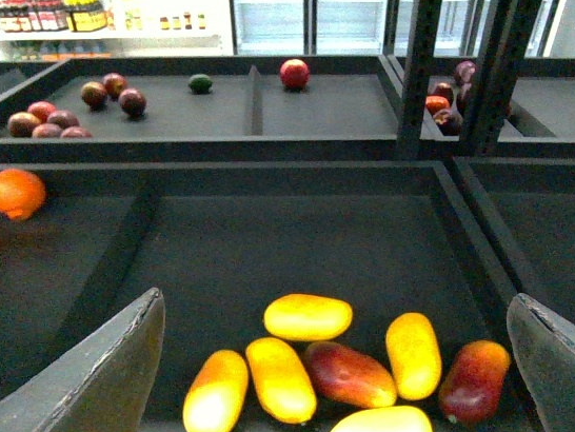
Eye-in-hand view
The camera's distance to the dark post located at (428, 50) comes out to 30.5 in.
Of the two, the dark green fruit located at (201, 83) and the spot at pixel (556, 357), the one nearest the camera is the spot at pixel (556, 357).
Seen from the camera, the spot at pixel (530, 12) lies at a depth of 27.6 in.
Between the spot at pixel (61, 74) and the spot at pixel (539, 286), the one closer to the camera is the spot at pixel (539, 286).
Comparing the spot at pixel (448, 344) with the spot at pixel (530, 149), the nearer to the camera is the spot at pixel (448, 344).
Seen from the camera, the spot at pixel (527, 358) lies at a depth of 3.6 in.
Going straight from the dark post located at (428, 50) to the dark green fruit located at (201, 83) covers 36.0 in.
